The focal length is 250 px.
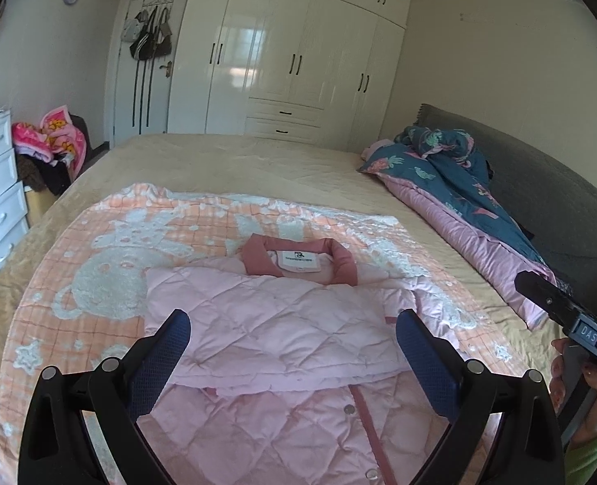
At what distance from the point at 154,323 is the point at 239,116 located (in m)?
2.473

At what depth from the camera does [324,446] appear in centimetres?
22.1

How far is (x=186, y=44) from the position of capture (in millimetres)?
1674

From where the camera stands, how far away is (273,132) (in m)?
2.491

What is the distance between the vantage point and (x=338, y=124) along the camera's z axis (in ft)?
8.583

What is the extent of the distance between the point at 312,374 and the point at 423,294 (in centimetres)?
30.2

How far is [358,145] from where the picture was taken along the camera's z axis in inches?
111.27

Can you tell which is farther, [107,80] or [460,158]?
[107,80]

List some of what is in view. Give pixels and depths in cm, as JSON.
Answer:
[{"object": "bed", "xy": [250, 163], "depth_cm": 109.6}, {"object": "pink quilted jacket", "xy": [275, 343], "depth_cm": 29.1}, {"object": "wardrobe", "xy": [304, 48], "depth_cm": 200.9}, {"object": "peach blanket", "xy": [99, 269], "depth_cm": 37.3}]

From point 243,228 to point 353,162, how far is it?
1.212m

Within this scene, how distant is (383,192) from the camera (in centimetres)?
117.4

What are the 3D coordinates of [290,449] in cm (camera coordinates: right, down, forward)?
(-0.7, 23.0, 21.0)

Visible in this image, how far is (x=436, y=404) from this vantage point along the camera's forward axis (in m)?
0.063

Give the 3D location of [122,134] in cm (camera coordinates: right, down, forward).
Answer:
(-219.7, -136.6, 238.8)

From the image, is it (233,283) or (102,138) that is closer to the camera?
(233,283)

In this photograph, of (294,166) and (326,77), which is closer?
(294,166)

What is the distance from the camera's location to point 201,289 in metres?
0.335

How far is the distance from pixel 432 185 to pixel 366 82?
6.775ft
